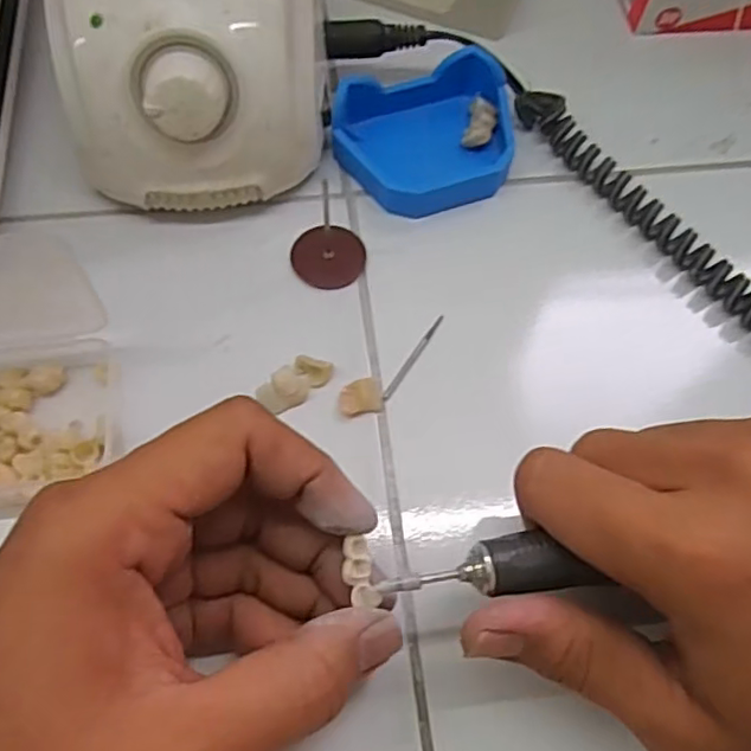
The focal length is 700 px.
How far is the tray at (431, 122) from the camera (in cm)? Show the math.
Edges: (331, 136), (515, 136)
Actual size ≈ 8.0 cm
Size in pixels = 515 - 331 = 184 px
Depth = focal length × actual size / size in pixels = 700 × 8.0 / 184 = 30.4 cm
